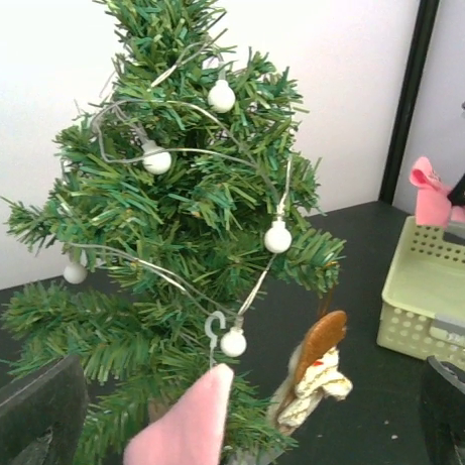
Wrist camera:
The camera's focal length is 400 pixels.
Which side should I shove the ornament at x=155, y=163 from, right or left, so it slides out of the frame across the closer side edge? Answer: right
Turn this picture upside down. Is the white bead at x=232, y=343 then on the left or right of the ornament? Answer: left
